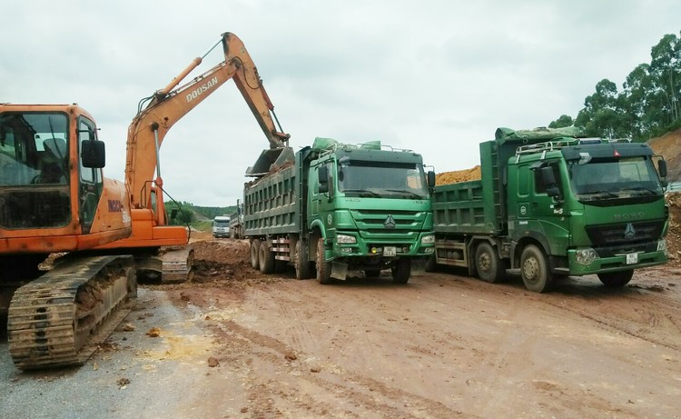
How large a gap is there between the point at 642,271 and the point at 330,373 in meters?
11.4

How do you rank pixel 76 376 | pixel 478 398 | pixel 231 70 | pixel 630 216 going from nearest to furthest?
pixel 478 398, pixel 76 376, pixel 630 216, pixel 231 70

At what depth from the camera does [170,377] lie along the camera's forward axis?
535cm

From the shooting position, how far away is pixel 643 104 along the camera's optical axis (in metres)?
54.6

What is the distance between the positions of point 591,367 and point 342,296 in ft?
17.2

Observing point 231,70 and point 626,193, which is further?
point 231,70

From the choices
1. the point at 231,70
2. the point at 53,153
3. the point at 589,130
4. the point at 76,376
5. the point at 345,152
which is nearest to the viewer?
the point at 76,376

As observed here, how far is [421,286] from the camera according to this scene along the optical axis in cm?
1175

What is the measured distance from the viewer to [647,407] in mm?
4473

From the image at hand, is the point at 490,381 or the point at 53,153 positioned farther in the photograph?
the point at 53,153

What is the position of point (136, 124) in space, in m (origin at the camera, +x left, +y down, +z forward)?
(5.04, -2.09, 13.91)

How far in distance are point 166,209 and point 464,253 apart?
23.7ft

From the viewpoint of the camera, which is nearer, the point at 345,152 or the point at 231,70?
the point at 345,152

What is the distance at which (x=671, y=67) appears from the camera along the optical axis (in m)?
51.4

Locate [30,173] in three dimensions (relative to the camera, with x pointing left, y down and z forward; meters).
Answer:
(3.68, -0.43, 6.68)

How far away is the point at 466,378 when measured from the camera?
525cm

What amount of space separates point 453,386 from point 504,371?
756 millimetres

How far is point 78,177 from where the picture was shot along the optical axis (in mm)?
6820

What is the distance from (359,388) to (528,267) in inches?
266

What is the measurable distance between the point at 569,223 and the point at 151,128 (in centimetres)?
998

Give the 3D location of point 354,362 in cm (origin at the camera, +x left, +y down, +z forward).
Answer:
(-14, 157, 580)

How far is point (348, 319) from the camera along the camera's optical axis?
318 inches

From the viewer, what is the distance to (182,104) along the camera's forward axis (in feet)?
48.0
